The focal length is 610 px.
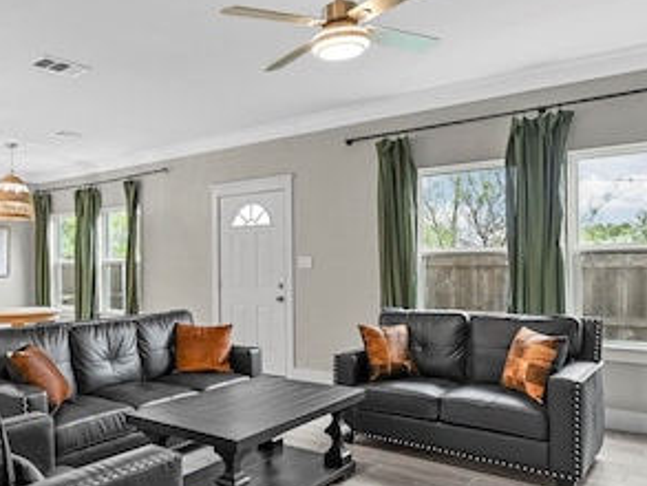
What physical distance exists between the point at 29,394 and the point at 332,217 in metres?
3.57

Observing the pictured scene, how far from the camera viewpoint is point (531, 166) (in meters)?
4.97

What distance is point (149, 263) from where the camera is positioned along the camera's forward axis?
7.32 m

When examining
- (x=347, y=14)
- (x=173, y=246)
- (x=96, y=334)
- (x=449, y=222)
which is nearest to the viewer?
(x=347, y=14)

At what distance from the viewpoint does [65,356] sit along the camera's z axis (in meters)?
3.62

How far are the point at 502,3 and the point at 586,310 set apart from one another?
7.94 ft

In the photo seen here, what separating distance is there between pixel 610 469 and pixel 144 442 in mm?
2745

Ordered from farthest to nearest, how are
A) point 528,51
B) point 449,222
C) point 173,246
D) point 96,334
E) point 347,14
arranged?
1. point 173,246
2. point 449,222
3. point 528,51
4. point 96,334
5. point 347,14

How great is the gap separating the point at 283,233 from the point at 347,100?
148 centimetres

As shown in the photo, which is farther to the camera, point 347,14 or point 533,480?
point 533,480

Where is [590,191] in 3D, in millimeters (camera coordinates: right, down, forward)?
(1891, -372, 4982)

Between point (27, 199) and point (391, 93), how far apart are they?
3.39 meters

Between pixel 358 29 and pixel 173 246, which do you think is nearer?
pixel 358 29

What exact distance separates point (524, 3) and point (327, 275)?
2974 millimetres

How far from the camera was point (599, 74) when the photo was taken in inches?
192

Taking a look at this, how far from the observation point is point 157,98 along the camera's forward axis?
201 inches

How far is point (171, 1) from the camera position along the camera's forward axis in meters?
3.26

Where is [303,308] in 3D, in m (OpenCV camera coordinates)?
(-0.24, 0.65, 6.13)

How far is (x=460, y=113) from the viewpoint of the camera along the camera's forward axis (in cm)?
538

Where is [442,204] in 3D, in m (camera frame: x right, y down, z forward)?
(0.95, -0.32, 5.53)

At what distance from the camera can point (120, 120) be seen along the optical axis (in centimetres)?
576

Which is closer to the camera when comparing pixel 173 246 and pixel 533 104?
pixel 533 104

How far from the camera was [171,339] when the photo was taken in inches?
173
